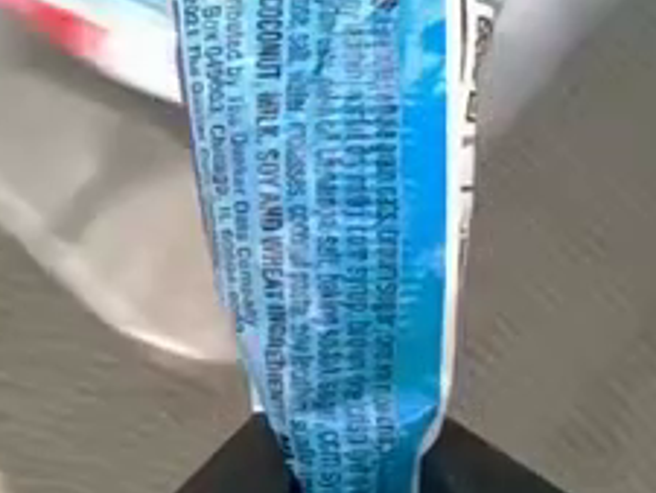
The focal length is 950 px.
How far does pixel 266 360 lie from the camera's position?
89mm

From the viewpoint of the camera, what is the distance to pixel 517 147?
1.128ft

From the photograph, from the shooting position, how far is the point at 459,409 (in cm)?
30.7

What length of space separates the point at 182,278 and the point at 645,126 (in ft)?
0.580

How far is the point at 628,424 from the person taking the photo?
31.6cm

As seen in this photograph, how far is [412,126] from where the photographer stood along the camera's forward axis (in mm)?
88

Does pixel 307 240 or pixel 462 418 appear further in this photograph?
pixel 462 418

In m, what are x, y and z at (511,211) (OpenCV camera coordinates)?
(0.062, -0.012, 0.335)

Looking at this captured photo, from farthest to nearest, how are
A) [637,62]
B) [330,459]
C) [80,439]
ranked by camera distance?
[637,62], [80,439], [330,459]

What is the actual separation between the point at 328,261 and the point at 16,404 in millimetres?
220

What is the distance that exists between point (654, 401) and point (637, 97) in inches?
4.39

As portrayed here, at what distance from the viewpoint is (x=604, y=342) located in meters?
0.324

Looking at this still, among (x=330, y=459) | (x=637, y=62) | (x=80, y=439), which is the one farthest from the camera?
(x=637, y=62)

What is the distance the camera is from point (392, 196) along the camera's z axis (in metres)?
0.088

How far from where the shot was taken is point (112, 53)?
0.327 m

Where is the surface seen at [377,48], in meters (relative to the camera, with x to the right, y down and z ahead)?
(0.004, -0.018, 0.090)

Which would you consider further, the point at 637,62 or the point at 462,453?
the point at 637,62

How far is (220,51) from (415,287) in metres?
0.029

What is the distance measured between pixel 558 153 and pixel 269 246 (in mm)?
272

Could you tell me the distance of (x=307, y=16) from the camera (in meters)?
0.091

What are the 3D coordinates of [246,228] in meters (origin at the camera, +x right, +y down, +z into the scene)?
(-0.008, -0.002, 0.090)

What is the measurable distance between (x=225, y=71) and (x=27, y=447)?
0.217 metres
